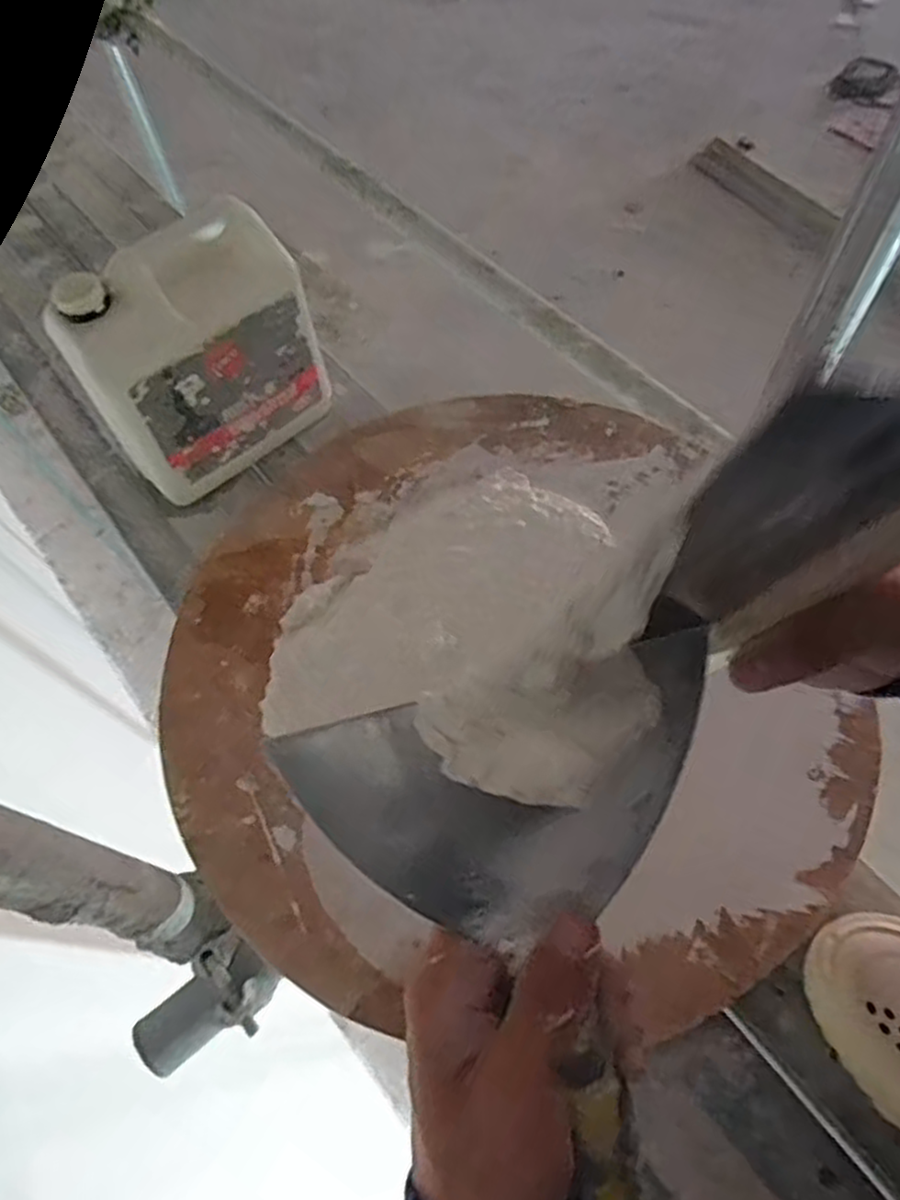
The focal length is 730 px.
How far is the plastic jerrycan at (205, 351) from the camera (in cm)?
67.4
